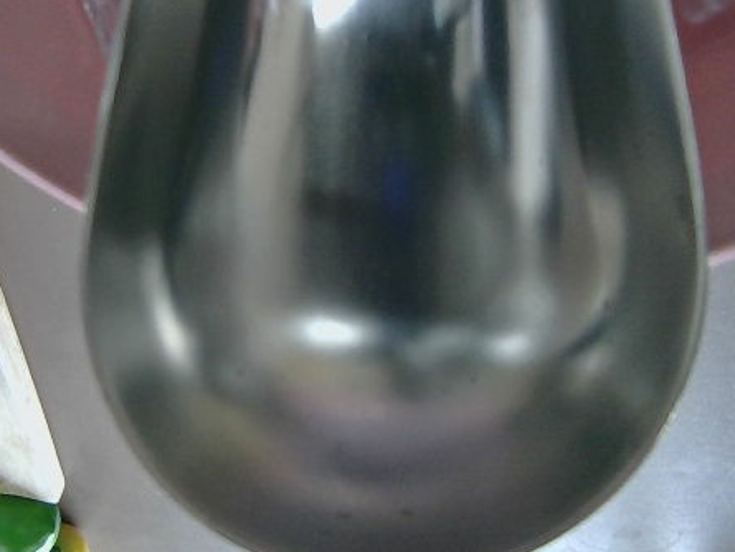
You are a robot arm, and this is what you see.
[request] Can you tell me which is farther away, the point at (94,518) or the point at (570,45)?
[reply] point at (94,518)
[request] Work out how far the point at (35,471) is from the camera's viewpoint. Report lengths in centimeters. Just the number.
[reply] 46.0
[request] From the point at (35,471), how far is the point at (326,366)? Report lengths in centimeters. Just the number.
[reply] 41.2
[request] How far away does the point at (326,366) sit from the point where this was shot? Report lengths in centimeters. Just the number.
[reply] 11.5
[request] Is the point at (0,463) in excess of 20 cm from the lens?
[reply] yes
[request] Could you figure out which of the point at (322,309) and the point at (27,23) is farther away?
[reply] point at (27,23)
